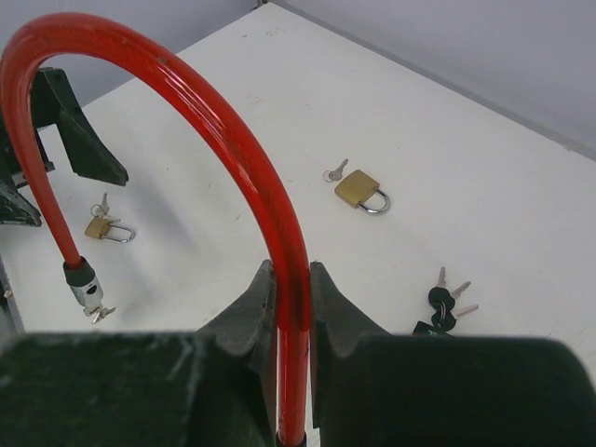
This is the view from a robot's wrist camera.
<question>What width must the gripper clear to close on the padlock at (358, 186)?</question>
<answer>~48 millimetres.</answer>
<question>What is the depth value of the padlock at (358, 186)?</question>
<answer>~484 millimetres.</answer>
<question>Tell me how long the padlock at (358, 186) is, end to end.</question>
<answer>~71 millimetres.</answer>
